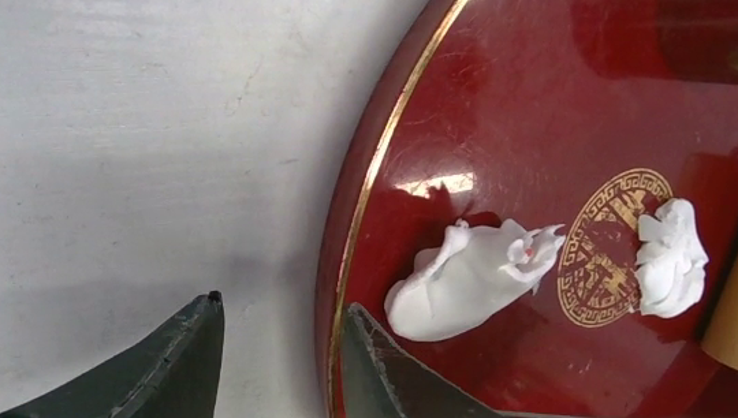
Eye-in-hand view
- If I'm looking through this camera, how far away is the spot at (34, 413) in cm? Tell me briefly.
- I'd say 7.0 centimetres.
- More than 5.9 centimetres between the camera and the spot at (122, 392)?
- yes
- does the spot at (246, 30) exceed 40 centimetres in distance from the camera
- no
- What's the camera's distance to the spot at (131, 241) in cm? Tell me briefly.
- Approximately 14.9 centimetres.
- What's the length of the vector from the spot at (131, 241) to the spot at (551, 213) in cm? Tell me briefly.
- Close to 15.0 centimetres.
